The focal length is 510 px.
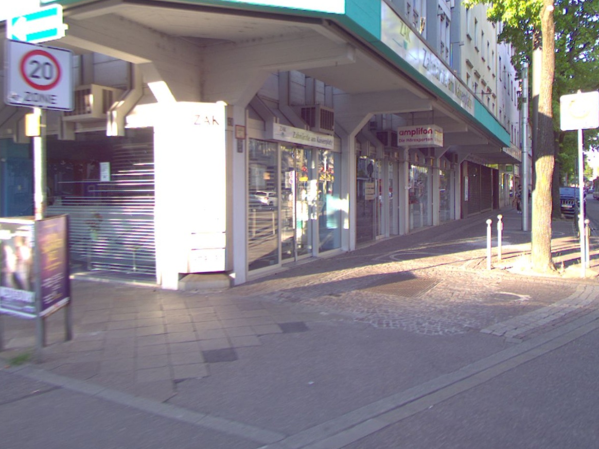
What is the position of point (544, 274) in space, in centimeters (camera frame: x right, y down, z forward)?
(430, 83, 902)

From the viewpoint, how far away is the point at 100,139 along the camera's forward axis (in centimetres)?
1539

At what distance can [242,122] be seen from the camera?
7.77 metres

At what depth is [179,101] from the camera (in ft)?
24.0

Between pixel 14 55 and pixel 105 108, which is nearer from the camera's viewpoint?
pixel 14 55

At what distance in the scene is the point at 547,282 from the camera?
8.26 metres

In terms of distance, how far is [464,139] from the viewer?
19.5 metres

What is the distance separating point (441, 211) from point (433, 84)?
14.6m

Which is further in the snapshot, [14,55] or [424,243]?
[424,243]

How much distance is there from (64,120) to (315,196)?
19.0 ft

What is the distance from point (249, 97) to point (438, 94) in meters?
4.97

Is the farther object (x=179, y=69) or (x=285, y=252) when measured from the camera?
(x=285, y=252)

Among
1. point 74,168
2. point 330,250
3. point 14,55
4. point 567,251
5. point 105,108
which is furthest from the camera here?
point 74,168

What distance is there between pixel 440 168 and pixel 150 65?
19730mm

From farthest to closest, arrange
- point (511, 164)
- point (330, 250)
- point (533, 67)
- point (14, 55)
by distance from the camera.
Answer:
point (511, 164)
point (533, 67)
point (330, 250)
point (14, 55)

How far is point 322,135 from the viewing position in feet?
34.0

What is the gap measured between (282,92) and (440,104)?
434cm

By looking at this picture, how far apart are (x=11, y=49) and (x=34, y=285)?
13.8 feet

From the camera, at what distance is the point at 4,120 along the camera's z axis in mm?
9701

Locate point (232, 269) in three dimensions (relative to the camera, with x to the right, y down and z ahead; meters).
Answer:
(-1.00, 0.65, 7.77)

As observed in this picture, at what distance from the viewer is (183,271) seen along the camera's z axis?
7.58 metres

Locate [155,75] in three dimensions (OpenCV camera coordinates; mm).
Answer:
(-2028, -2017, 7095)

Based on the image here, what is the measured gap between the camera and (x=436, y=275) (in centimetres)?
872
